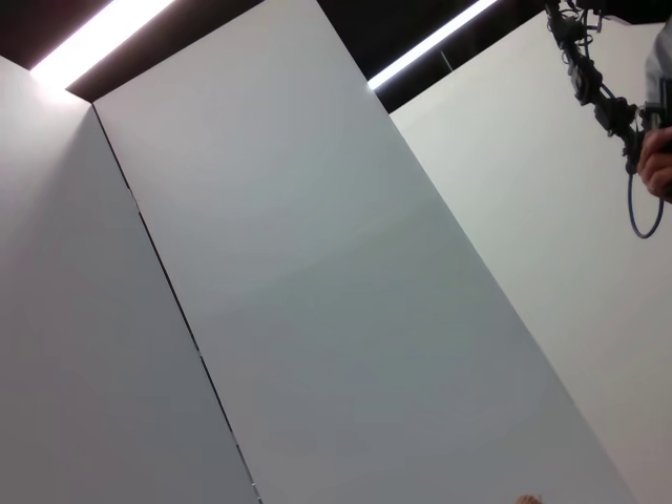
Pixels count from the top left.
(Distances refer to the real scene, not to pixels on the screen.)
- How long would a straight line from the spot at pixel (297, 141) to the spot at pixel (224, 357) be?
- 378 millimetres
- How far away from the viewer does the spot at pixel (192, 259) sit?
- 1085 millimetres
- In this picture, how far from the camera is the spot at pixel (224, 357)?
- 1037 millimetres
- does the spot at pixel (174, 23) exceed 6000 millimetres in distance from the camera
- no
